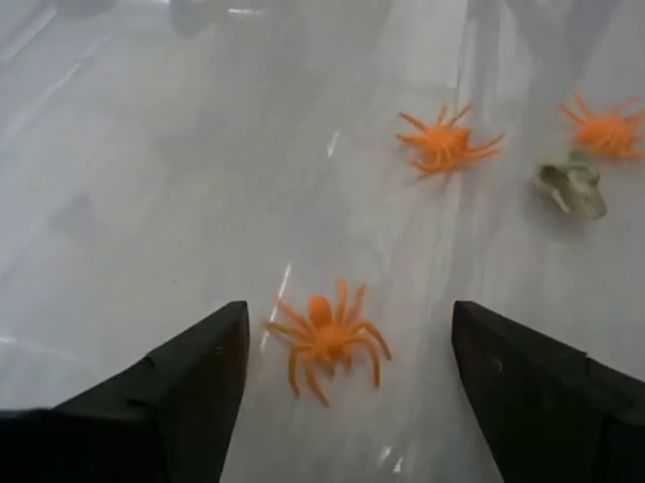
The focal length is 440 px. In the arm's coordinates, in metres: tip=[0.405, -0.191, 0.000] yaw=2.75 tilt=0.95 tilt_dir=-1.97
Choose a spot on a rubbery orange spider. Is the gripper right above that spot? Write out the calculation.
Rubbery orange spider: pixel (325, 333)
Where the gripper would land: (352, 323)
Offset right in the image ≈ -0.006 m
Offset up in the image ≈ -0.003 m
Image right, in the arm's axes = (cos(yaw), sin(yaw)) = (cos(2.75), sin(2.75)) = (-0.924, 0.382)
Image up, in the arm's axes = (-sin(yaw), cos(yaw)) = (-0.382, -0.924)
Move = offset right × image right + offset up × image up = -0.006 × (-0.924, 0.382) + (-0.003) × (-0.382, -0.924) = (0.007, 0.000) m
New position = tip + move = (0.405, -0.191) + (0.007, 0.000) = (0.412, -0.191) m
Length of the move = √(0.007² + 0.000²) = 0.007 m
Lined up (within 0.02 m)? 0.007 < 0.02, so yes
